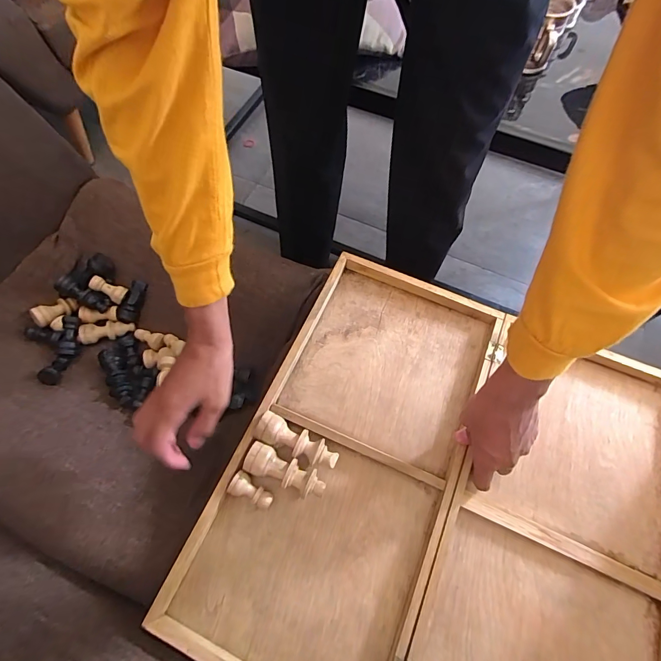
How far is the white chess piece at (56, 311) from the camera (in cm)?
61.2
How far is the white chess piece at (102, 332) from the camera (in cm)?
62.6
